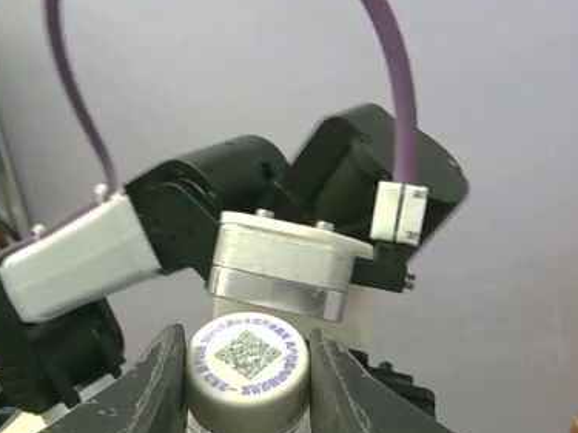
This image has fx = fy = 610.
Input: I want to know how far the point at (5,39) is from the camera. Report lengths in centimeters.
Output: I'd estimate 69.9cm.
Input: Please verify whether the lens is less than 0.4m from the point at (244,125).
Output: No
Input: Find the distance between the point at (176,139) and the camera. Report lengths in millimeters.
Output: That's 708mm.
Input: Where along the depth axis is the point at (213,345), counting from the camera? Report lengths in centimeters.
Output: It's 13.2cm away.
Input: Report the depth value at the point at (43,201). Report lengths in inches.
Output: 29.3in from the camera.
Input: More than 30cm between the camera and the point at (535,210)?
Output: Yes
